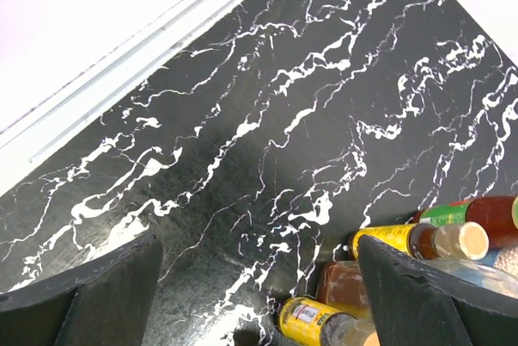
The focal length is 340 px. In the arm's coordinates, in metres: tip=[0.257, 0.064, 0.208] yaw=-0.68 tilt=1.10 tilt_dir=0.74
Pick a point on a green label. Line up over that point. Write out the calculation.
Green label: pixel (451, 213)
Going straight down, the gripper lands at: (207, 258)
Gap right in the picture ≈ 0.248 m
Gap up in the picture ≈ 0.050 m
Picture right, in the arm's axes = (cos(yaw), sin(yaw)) = (cos(-0.68), sin(-0.68)) = (0.778, -0.629)
Picture up, in the arm's axes = (-sin(yaw), cos(yaw)) = (0.629, 0.778)
Move = gap right * picture right + gap up * picture up = 0.248 * (0.778, -0.629) + 0.050 * (0.629, 0.778) = (0.224, -0.117) m
Goal = tip + move = (0.257, 0.064) + (0.224, -0.117) = (0.481, -0.053) m
Distance to move = sqrt(0.224^2 + (-0.117)^2) = 0.253 m
Already lined up (within 0.02 m)? 0.253 >= 0.02, so no
